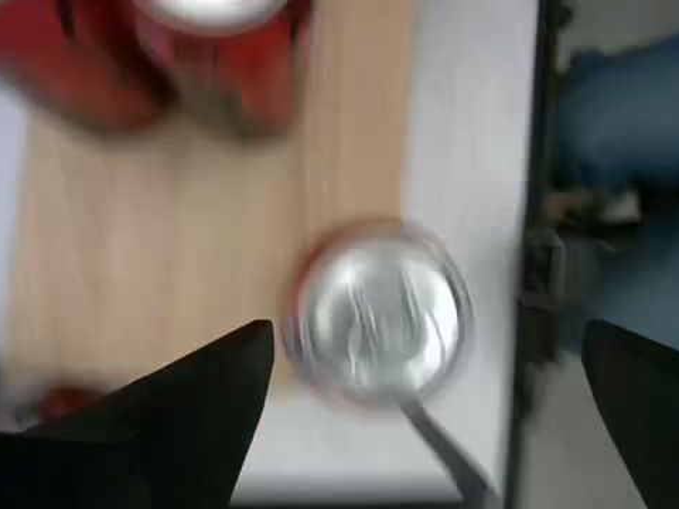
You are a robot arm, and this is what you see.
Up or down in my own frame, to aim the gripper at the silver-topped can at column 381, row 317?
Down.
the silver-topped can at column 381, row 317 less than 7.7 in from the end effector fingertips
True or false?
True.
